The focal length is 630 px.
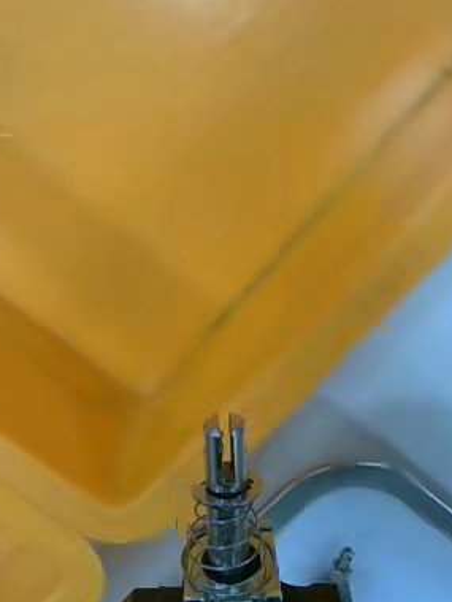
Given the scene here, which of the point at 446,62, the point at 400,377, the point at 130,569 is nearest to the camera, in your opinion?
the point at 446,62

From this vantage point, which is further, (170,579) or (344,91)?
(170,579)

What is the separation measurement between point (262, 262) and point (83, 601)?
0.14 m

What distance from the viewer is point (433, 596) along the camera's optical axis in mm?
291

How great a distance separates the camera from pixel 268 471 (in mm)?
274

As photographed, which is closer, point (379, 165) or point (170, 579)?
point (379, 165)

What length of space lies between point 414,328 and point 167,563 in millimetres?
160

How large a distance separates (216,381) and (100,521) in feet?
0.21

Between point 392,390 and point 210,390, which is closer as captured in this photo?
point 210,390

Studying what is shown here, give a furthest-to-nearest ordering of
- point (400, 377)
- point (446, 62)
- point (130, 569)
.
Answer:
point (130, 569)
point (400, 377)
point (446, 62)

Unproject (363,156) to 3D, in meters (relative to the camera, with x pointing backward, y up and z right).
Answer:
(-0.227, 0.053, 0.050)

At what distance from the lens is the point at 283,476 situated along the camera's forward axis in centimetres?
27.4

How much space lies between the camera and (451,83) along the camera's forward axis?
21.7 cm

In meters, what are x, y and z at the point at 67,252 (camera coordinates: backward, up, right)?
(-0.242, 0.018, -0.061)

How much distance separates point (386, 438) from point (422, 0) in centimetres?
17.1

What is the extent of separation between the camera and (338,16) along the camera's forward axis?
0.21 m

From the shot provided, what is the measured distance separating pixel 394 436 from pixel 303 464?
41mm

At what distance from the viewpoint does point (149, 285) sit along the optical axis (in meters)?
0.24

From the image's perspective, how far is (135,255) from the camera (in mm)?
242

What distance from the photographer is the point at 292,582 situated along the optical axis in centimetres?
29.7

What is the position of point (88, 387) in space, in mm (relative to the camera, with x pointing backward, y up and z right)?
(-251, -35, -55)

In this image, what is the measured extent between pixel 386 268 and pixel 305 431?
0.10 metres

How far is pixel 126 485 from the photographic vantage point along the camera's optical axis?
211 millimetres
